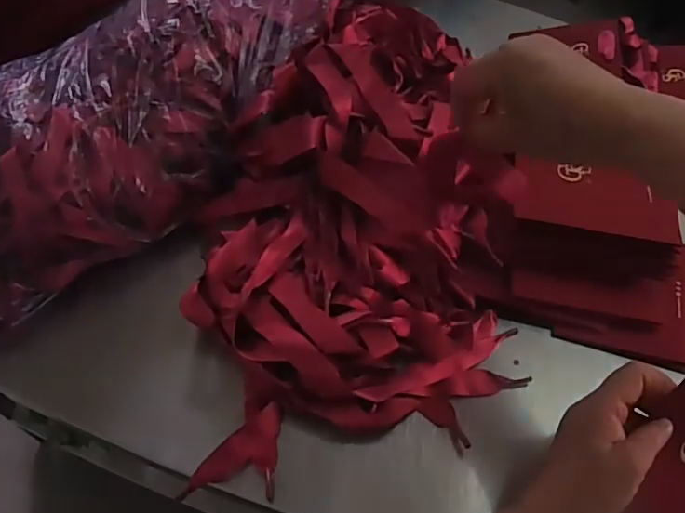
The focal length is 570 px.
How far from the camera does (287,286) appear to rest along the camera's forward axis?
40.5 cm

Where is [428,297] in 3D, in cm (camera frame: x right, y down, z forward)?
(6.5, 3.1, 42.7)

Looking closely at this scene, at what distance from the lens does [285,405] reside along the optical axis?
0.40 meters

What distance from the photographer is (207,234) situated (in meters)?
0.47

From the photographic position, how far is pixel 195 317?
40.9 centimetres

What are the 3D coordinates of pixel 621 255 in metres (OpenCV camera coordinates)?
(0.215, -0.006, 0.410)

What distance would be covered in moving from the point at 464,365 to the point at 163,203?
276 millimetres

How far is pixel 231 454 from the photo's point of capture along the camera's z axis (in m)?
0.38

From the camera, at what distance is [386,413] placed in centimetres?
39.5

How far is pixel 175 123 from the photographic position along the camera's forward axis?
0.45 metres

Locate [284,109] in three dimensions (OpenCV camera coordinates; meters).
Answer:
(-0.051, -0.120, 0.460)

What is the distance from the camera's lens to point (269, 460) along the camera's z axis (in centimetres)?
37.9

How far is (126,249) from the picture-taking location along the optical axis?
1.538ft
